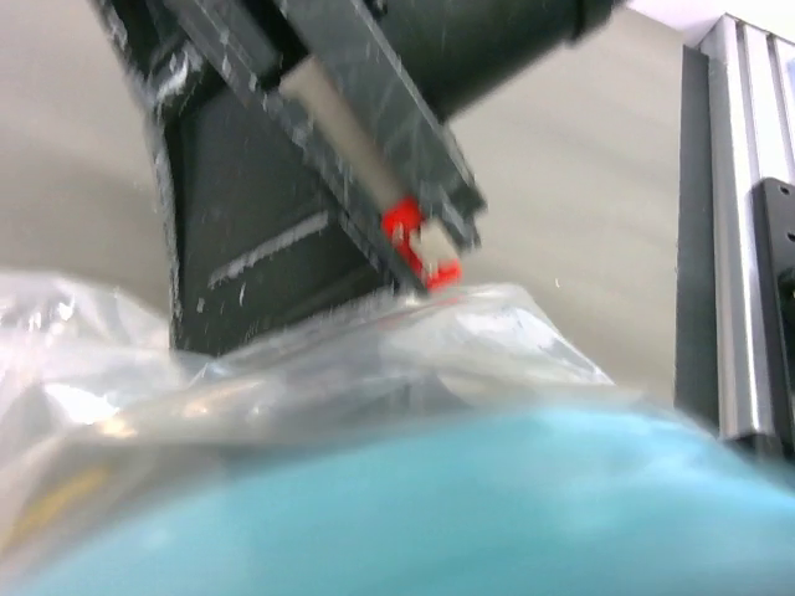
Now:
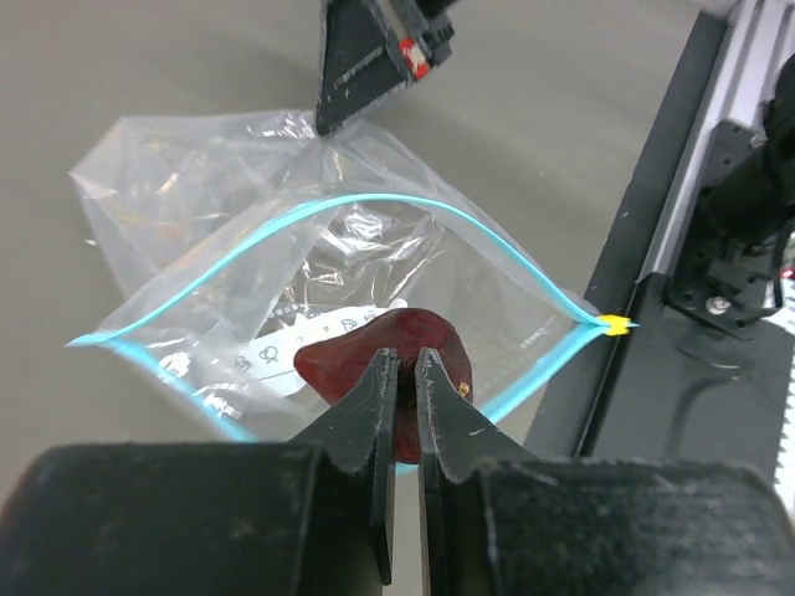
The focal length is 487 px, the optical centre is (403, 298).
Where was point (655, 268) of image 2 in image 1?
[756, 423]
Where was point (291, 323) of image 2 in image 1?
out of view
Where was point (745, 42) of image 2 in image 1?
[743, 80]
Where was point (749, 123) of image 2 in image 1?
[790, 181]
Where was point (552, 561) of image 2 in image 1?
on the gripper
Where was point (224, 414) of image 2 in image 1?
out of view
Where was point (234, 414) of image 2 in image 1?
out of view
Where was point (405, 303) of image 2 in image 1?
out of view
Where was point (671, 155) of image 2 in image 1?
[708, 231]
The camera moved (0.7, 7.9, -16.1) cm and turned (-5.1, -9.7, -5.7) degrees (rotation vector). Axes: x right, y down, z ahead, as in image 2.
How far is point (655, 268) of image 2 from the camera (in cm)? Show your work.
Match in image 1: (756, 423)
Lens distortion: small
Corrected for the turn = (756, 423) rotated by (5.1, 9.7, 5.7) degrees = (875, 436)
Disparity in x = 875 - 655 = 220 px
Pixels from centre = 875 - 403 = 472 px
Depth = (focal length × move right - pixels from centre × move ahead) / disparity = (487 × 0.7 - 472 × (-16.1)) / 220 = (340.9 - (-7599.2)) / 220 = 7940.1 / 220 = 36.1 cm
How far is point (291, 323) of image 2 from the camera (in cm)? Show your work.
Match in image 1: out of view, so can't triangulate
Estimated depth ≈ 29.3 cm
